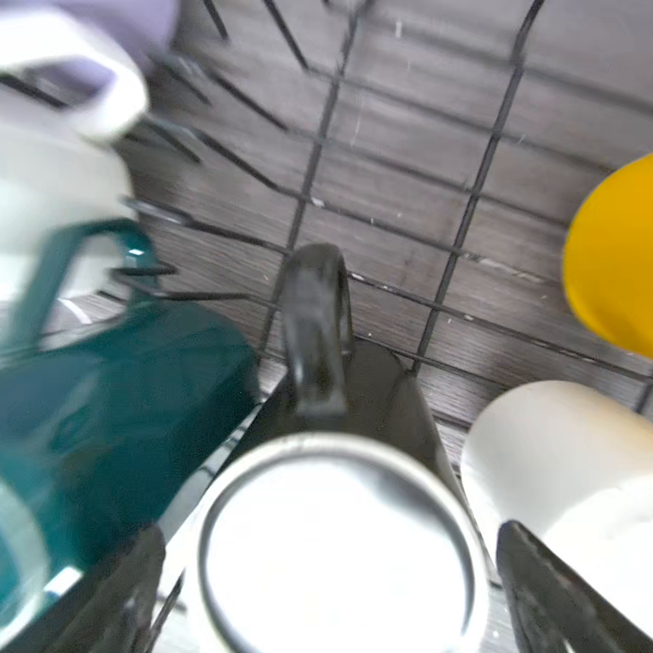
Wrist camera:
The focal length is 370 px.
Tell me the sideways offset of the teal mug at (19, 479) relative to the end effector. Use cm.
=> Left 7.2 centimeters
